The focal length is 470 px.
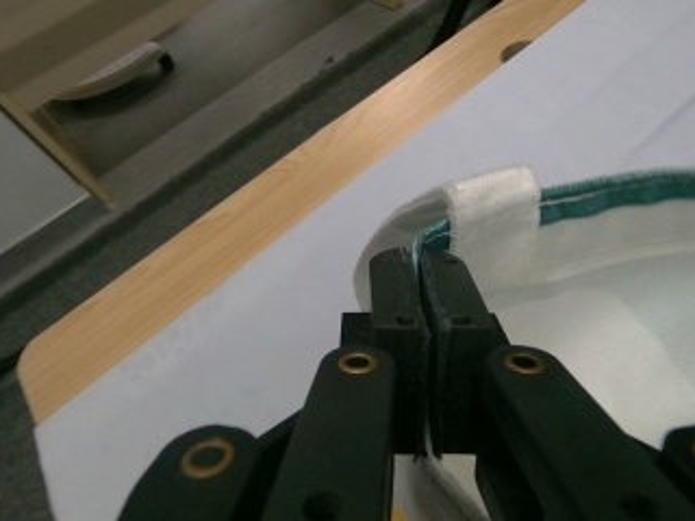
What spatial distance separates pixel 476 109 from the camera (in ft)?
1.365

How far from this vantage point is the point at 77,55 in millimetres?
1119

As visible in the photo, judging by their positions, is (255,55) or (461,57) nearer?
(461,57)

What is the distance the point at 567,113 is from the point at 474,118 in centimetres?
7.7

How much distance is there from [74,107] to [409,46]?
1.172 m

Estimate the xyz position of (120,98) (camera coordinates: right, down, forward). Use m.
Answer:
(-0.777, -0.556, 1.641)

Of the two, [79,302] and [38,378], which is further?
[79,302]

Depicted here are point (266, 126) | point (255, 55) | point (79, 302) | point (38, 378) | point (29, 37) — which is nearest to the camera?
point (38, 378)

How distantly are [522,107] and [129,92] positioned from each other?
1604mm

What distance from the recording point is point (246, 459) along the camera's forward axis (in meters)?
0.057

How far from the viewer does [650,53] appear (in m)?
0.408

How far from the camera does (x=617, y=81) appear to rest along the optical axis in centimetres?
39.9

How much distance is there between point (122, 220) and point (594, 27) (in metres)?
1.243

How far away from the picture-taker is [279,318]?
344 mm

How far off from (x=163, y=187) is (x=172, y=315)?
42.27 inches

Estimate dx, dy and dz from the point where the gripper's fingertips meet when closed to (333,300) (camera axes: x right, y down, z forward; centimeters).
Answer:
(-2.4, 2.1, 22.8)

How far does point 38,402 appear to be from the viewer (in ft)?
1.216

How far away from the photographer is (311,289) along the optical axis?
0.351 meters

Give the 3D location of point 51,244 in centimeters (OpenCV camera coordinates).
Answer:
(-80.3, -4.4, 130.3)

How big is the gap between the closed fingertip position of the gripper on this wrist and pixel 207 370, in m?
0.257

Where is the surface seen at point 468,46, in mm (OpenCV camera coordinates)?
(129, -229, 498)

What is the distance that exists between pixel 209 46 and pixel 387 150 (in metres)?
1.528

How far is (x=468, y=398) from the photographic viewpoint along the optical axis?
0.258ft

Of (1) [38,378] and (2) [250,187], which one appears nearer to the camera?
(1) [38,378]

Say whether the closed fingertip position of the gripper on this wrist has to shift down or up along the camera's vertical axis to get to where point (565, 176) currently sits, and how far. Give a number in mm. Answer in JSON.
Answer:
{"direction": "up", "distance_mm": 72}

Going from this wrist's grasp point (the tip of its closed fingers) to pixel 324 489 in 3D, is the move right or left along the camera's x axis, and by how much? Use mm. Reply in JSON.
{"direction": "left", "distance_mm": 16}

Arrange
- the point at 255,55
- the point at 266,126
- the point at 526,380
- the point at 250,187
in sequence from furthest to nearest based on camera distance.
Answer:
the point at 255,55, the point at 266,126, the point at 250,187, the point at 526,380
